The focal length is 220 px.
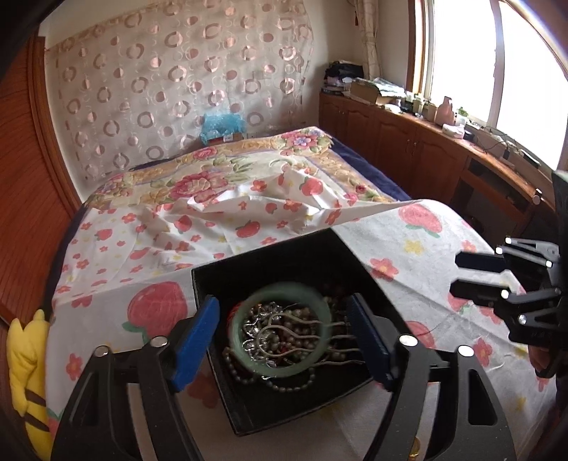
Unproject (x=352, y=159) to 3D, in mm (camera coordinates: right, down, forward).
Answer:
(362, -429, 1051)

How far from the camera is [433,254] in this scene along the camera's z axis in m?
0.245

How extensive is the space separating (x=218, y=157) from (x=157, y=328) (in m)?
1.070

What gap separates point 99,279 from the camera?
42.5cm

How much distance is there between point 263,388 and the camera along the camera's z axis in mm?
146

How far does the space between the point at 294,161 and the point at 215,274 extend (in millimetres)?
979

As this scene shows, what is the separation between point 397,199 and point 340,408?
868mm

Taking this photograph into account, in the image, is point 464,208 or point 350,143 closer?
point 464,208

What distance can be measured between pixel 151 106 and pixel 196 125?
1.487 ft

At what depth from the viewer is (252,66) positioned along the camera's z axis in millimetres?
1387

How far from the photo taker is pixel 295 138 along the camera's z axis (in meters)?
1.203

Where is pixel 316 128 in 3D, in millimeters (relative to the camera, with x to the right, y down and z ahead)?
(204, -708, 1234)

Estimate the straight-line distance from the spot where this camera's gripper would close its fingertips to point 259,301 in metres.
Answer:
0.049

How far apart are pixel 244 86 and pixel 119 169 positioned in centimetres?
132.0

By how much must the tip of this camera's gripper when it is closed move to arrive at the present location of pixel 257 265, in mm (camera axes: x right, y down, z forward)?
(-22, -15, 51)

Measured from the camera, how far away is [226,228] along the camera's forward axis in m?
0.685

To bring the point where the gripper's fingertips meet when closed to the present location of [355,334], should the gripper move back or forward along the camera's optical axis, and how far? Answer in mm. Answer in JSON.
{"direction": "back", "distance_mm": 35}

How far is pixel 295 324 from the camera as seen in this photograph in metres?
0.164

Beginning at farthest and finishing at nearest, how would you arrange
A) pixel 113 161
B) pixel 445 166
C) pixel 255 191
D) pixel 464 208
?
pixel 113 161
pixel 464 208
pixel 445 166
pixel 255 191

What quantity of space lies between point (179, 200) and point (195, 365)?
2.684 feet

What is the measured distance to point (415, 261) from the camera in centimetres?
23.8

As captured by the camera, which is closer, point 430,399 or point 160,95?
point 430,399

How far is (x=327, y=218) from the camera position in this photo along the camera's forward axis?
1.848ft

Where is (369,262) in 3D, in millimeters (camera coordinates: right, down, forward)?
(99, 24, 239)

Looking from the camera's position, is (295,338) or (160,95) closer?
(295,338)

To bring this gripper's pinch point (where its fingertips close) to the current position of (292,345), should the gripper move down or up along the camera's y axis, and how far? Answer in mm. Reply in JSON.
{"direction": "down", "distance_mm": 43}

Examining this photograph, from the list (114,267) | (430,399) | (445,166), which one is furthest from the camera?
(445,166)
